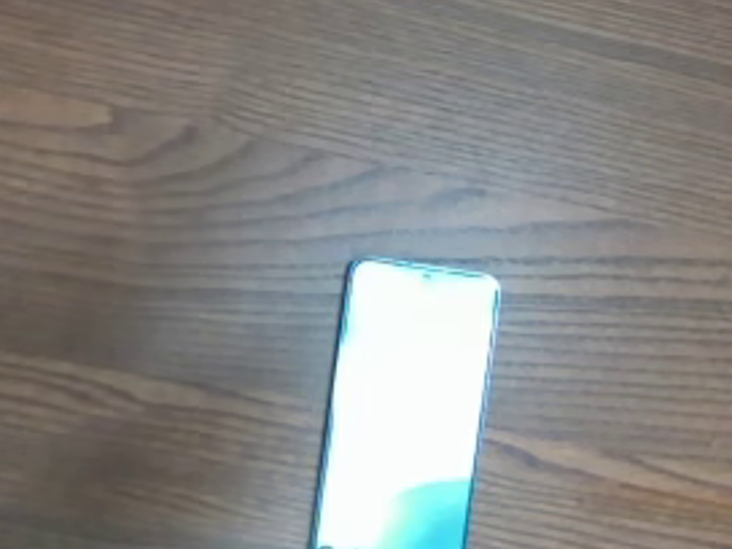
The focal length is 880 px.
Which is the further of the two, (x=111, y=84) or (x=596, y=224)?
(x=596, y=224)

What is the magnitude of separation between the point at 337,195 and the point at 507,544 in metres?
0.194

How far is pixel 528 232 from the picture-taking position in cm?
44.7

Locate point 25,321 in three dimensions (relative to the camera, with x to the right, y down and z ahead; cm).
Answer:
(-15.8, 2.2, 40.7)

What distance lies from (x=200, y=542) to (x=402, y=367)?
0.418ft

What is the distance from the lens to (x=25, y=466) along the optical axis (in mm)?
403

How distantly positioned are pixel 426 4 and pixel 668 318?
204 mm

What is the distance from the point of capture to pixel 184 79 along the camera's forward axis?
427 millimetres

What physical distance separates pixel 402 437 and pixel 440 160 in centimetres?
13.9

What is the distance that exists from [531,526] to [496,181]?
175mm

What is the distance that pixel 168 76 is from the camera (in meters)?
0.426

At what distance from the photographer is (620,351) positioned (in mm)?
450

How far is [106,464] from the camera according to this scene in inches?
16.07

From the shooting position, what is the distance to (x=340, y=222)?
43.3 centimetres

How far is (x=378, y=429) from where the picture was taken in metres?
0.420

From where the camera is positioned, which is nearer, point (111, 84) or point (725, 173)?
point (111, 84)

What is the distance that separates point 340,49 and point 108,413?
0.686ft

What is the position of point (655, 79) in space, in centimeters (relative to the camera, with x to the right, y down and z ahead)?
(15.2, -10.2, 46.4)

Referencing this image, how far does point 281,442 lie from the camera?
421mm

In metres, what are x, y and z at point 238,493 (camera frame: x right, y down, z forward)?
(-0.061, 0.105, 0.416)
